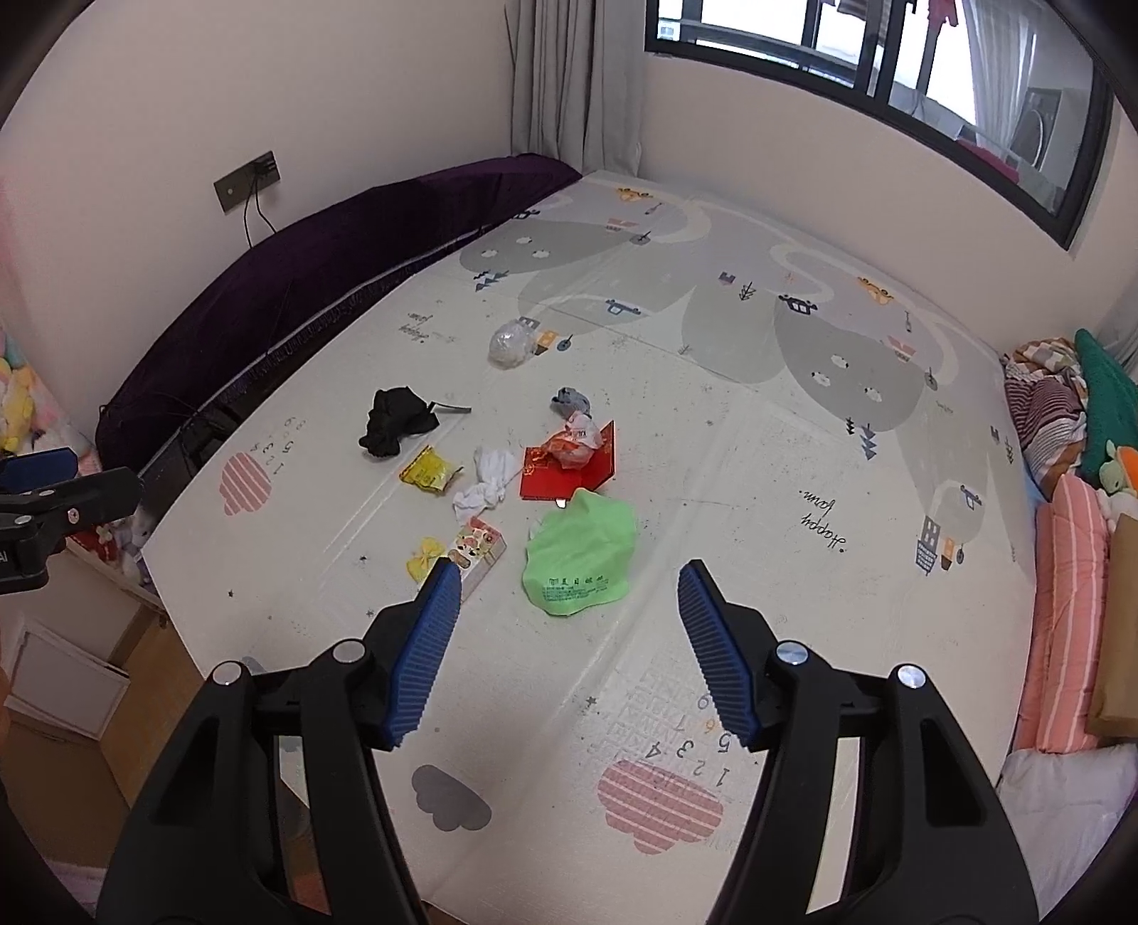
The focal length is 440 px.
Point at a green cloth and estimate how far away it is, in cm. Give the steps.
Location: (578, 557)
Endpoints: (570, 614), (588, 491)
Apparent size = √((588 − 570)² + (614 − 491)²) = 124 px
Physical size ≈ 15.1 cm
Distance = focal length × physical size ÷ apparent size = 440 × 15.1 ÷ 124 = 53.6 cm
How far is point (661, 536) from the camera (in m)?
0.561
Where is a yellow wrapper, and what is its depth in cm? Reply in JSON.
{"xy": [428, 470], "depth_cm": 58.9}
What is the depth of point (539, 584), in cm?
49.9
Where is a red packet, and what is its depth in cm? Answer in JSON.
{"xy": [543, 479], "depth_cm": 60.7}
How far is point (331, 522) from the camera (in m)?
0.566
